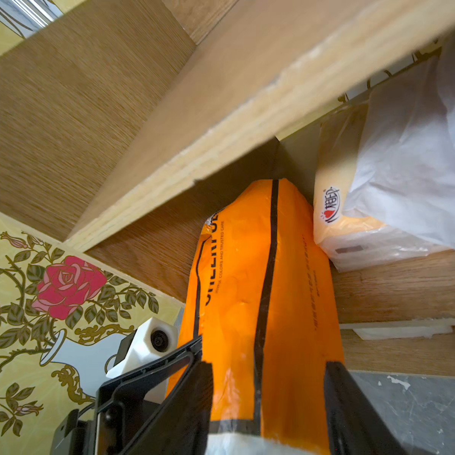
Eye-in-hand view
Measured at the fingertips, my distance to the orange pack is 3.0 centimeters.
